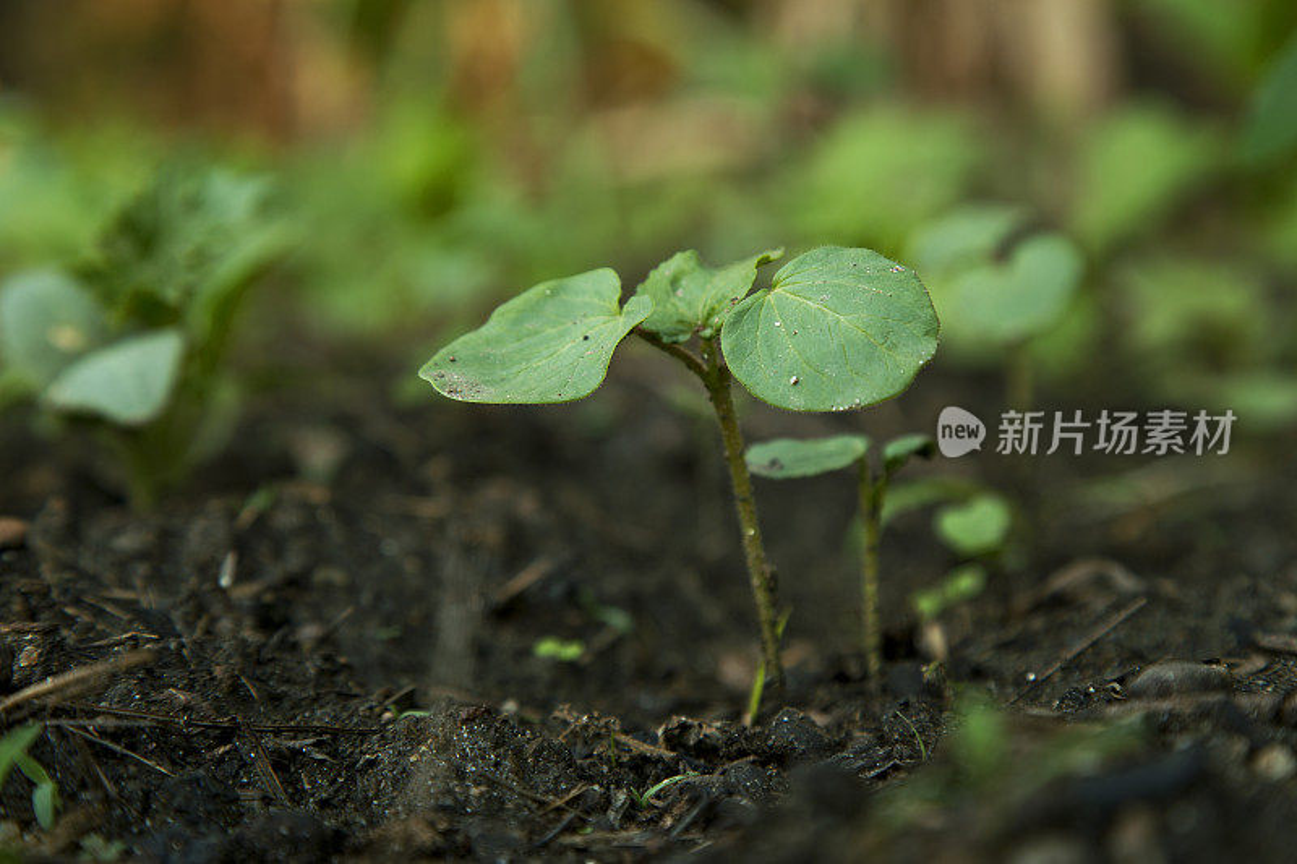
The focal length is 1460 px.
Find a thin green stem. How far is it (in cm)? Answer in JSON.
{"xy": [743, 496], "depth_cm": 19.4}
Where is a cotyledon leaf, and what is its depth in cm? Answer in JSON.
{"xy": [540, 344], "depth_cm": 17.8}
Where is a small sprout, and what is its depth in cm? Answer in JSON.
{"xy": [727, 349], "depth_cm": 17.2}
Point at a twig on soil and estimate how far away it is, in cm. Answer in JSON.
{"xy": [214, 725], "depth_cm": 18.5}
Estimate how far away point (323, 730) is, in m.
0.19
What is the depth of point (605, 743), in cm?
19.4
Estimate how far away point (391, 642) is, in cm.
22.3
